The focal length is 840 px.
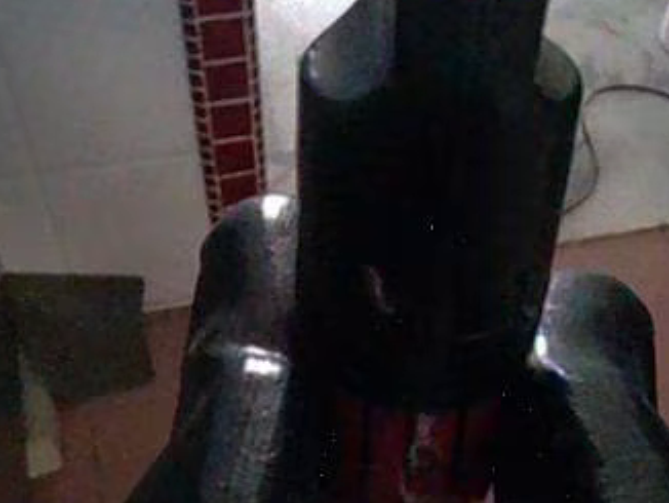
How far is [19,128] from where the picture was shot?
87.2cm

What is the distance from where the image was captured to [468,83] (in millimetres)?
60

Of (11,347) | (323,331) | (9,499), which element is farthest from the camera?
(11,347)

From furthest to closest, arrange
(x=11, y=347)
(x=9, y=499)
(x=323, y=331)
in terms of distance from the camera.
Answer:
(x=11, y=347)
(x=9, y=499)
(x=323, y=331)

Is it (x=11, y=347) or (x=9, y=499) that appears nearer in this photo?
(x=9, y=499)

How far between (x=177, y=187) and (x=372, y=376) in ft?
3.002

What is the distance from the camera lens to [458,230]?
0.064 meters

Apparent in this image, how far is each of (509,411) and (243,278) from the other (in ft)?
0.101

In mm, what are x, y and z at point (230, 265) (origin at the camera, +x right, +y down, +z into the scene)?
(-12, 2, 95)

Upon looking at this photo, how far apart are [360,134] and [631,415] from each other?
0.127 ft

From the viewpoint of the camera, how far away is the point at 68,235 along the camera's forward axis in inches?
38.53

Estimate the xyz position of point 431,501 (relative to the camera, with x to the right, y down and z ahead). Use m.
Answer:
(0.010, 0.025, 0.083)

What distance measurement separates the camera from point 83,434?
958mm

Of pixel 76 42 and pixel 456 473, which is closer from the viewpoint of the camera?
pixel 456 473

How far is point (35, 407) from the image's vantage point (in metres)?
0.924

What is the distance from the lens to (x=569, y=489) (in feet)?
0.228

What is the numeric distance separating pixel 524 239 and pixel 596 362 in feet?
0.073

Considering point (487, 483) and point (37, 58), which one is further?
point (37, 58)

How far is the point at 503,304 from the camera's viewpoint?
0.225 ft

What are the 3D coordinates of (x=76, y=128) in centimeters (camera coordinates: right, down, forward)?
(-26.9, -12.8, 88.7)

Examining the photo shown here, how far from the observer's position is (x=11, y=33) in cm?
80.3

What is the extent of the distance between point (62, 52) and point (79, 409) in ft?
1.352

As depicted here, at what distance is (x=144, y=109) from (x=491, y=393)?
856 mm
